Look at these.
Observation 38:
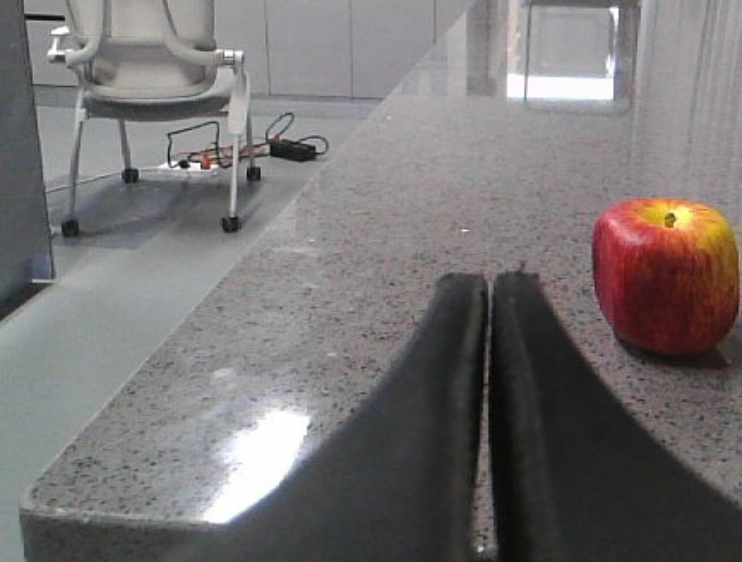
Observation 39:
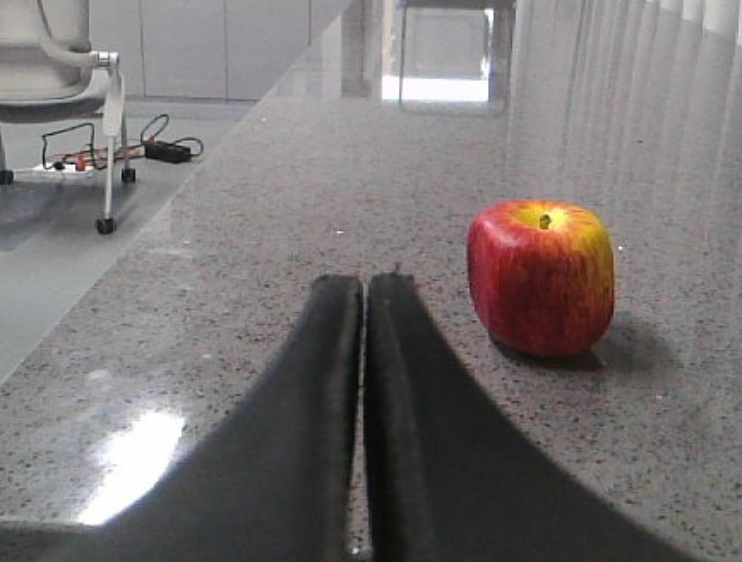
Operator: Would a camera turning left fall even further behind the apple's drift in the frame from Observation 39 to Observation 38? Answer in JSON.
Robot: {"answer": "yes"}
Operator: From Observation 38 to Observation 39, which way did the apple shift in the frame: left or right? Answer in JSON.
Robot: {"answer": "left"}
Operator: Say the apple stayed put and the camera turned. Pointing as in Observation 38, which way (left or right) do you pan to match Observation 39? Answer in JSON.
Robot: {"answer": "right"}
